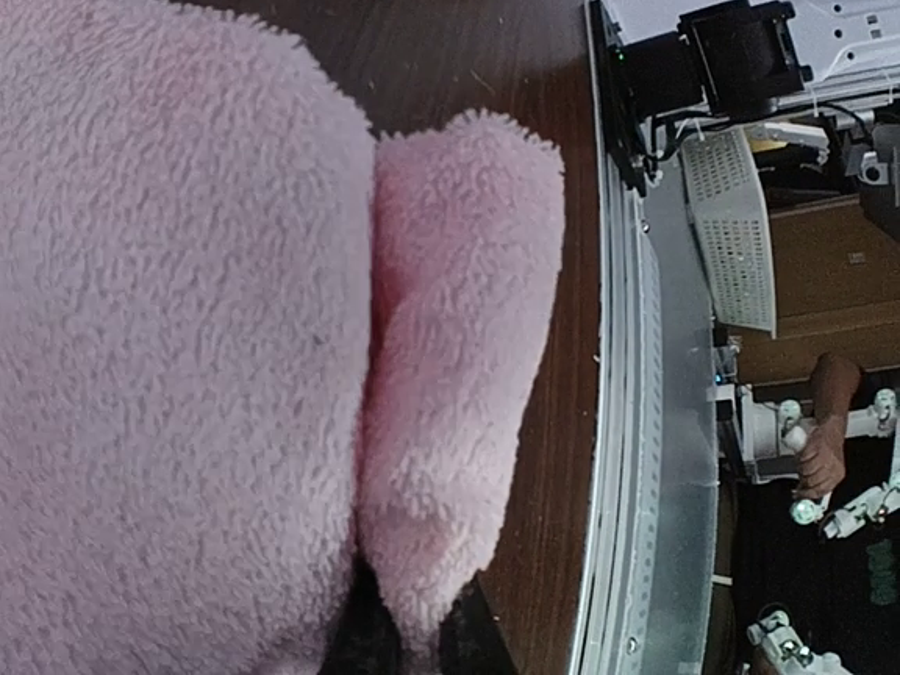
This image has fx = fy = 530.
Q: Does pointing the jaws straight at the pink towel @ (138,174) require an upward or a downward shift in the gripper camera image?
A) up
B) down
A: A
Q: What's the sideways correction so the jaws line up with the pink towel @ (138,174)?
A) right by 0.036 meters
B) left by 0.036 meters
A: B
